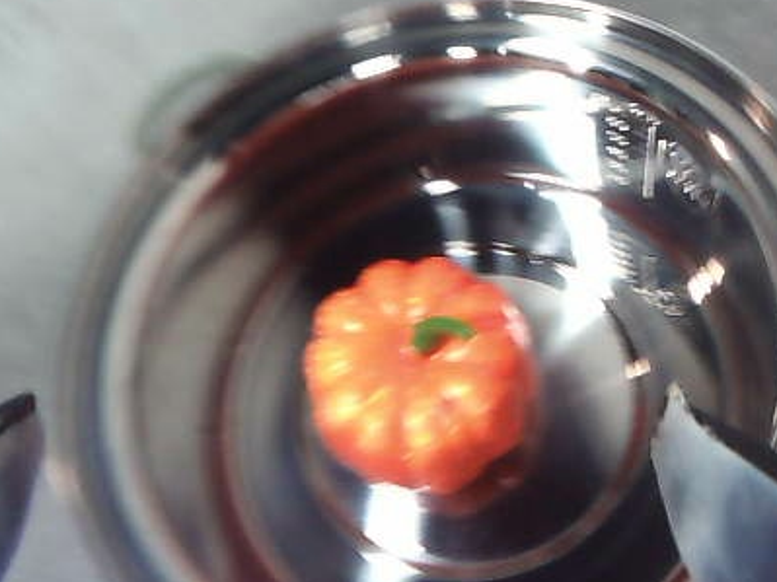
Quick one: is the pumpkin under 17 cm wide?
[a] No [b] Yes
[b]

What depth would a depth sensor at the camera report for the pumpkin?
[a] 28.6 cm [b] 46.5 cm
[a]

